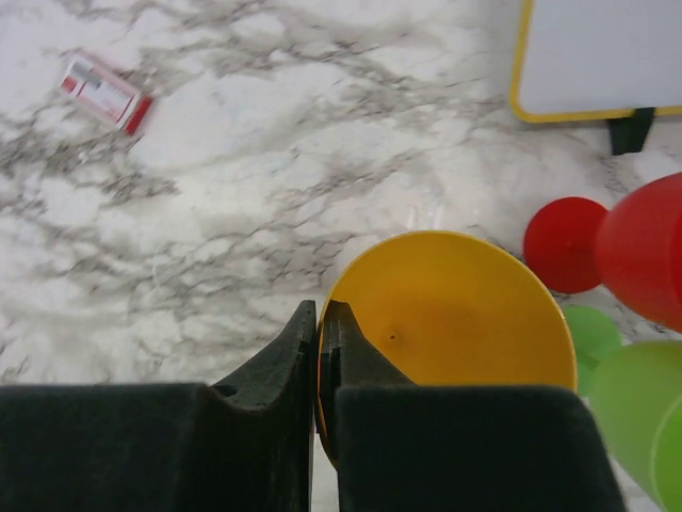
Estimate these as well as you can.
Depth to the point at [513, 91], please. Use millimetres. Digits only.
286

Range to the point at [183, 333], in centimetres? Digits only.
35.6

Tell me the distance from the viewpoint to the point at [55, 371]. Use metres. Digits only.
0.368

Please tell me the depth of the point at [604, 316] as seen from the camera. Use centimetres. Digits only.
32.6

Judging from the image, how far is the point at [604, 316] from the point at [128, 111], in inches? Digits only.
16.2

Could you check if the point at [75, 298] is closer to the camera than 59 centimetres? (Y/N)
Y.

